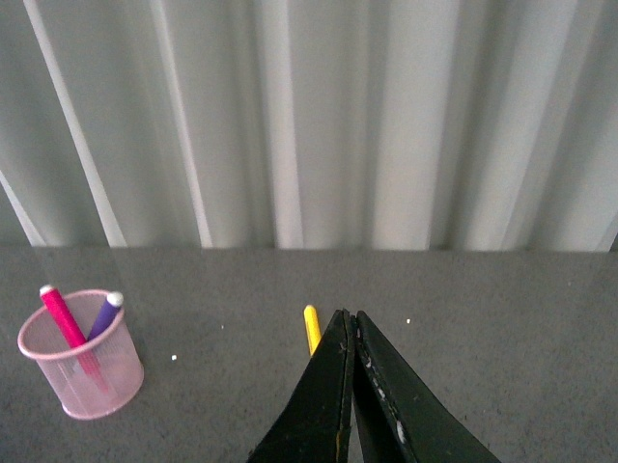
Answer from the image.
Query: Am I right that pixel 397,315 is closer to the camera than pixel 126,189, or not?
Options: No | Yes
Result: Yes
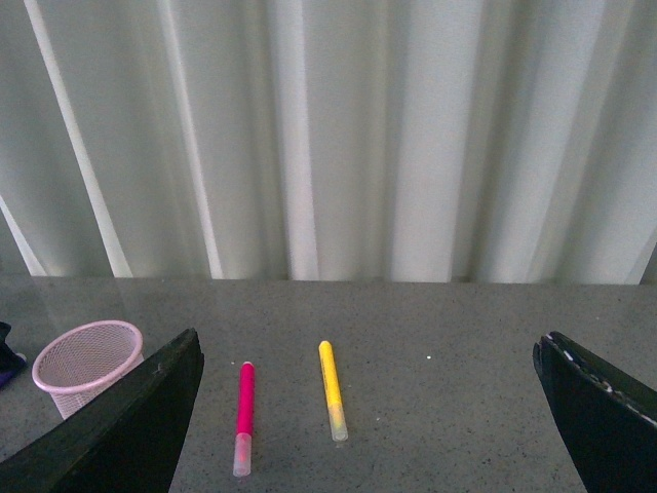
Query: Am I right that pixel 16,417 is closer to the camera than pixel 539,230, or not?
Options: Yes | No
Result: Yes
